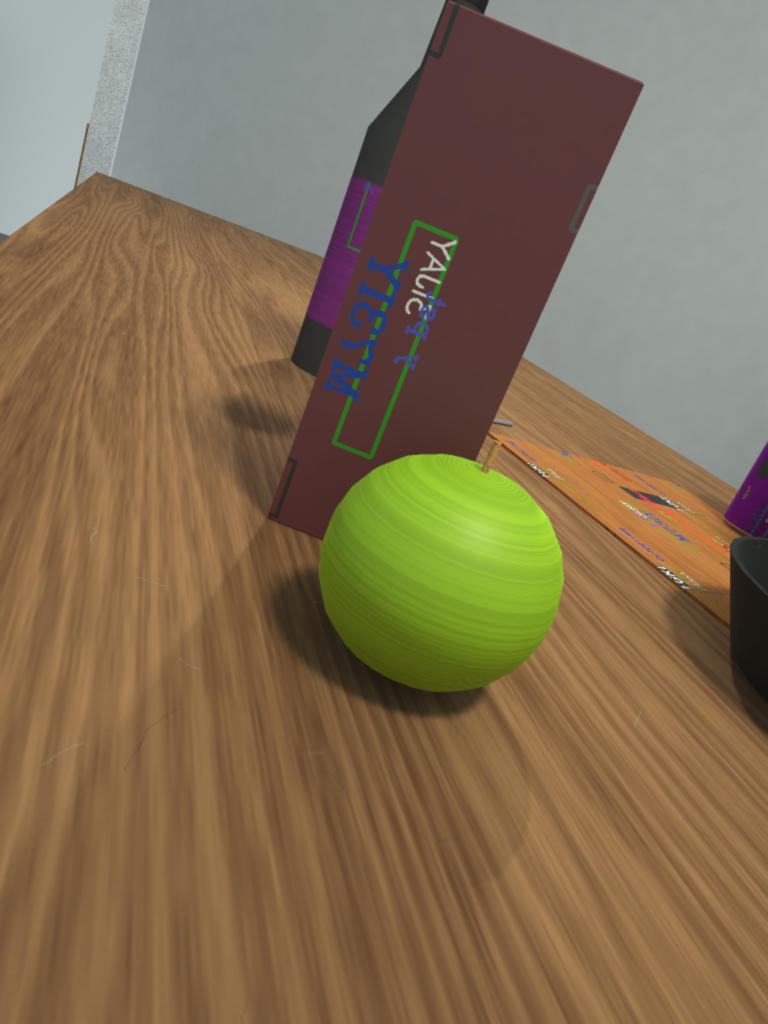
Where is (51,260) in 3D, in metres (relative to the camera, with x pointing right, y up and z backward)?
(-0.280, 0.212, -0.613)

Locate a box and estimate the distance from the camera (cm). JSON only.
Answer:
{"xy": [455, 256], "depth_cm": 26.8}

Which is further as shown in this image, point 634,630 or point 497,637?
point 634,630

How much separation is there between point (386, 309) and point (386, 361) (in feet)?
0.064

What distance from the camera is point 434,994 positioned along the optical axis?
0.142 meters

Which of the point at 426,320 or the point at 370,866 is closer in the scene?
the point at 370,866

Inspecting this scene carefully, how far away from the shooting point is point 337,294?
1.856 ft

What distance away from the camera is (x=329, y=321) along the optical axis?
57.3cm

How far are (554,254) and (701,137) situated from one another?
300.7 cm

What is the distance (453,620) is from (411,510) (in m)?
0.033

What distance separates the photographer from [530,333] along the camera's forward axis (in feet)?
0.900

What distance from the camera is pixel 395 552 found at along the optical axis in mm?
201

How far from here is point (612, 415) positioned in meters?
1.089

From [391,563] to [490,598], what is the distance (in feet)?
0.094

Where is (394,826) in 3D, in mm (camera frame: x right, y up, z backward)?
(3, -77, -178)

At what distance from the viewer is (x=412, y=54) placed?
338.2 cm

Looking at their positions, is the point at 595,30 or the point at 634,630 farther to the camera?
the point at 595,30

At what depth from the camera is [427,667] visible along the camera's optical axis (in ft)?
0.679
